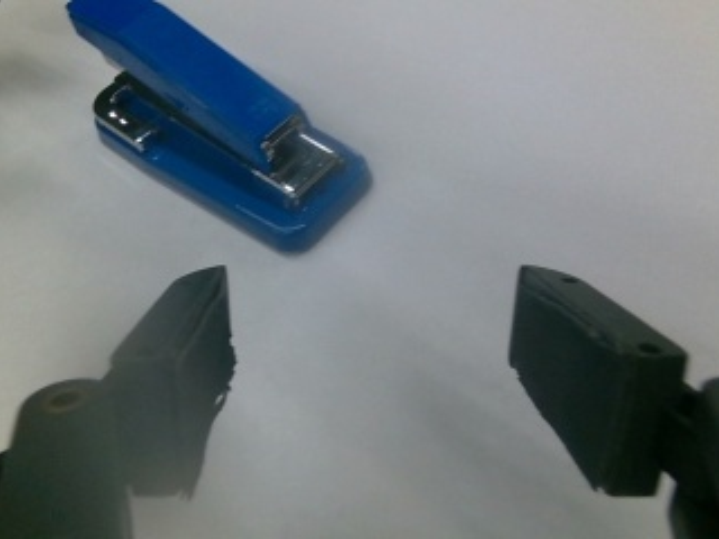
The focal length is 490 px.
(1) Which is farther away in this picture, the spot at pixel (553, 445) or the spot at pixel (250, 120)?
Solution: It would be the spot at pixel (250, 120).
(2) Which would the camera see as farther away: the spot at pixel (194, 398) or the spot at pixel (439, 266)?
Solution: The spot at pixel (439, 266).
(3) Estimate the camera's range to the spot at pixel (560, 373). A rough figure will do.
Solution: 9 cm or so.
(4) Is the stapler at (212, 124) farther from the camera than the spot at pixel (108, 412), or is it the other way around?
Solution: It's the stapler at (212, 124).
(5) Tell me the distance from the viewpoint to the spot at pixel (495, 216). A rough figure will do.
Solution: The spot at pixel (495, 216) sits about 18 cm away.
